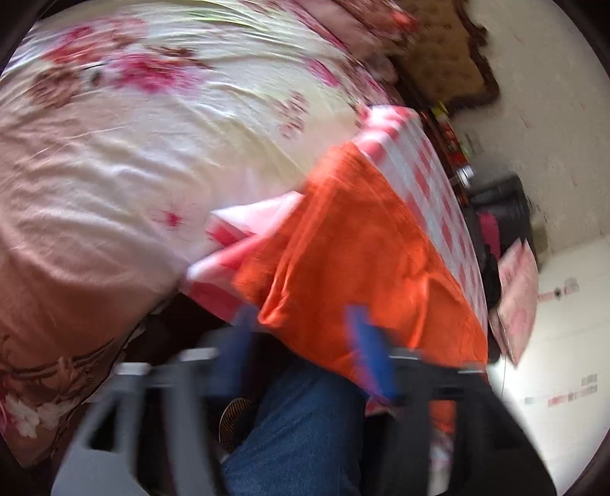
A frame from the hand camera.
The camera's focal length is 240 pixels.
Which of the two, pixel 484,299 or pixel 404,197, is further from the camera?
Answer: pixel 484,299
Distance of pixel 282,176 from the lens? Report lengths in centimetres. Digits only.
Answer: 34.0
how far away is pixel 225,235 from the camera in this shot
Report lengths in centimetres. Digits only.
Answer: 26.2
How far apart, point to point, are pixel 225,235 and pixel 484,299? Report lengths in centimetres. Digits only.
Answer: 93.9
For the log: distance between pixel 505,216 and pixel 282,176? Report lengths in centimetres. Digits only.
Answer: 144.8
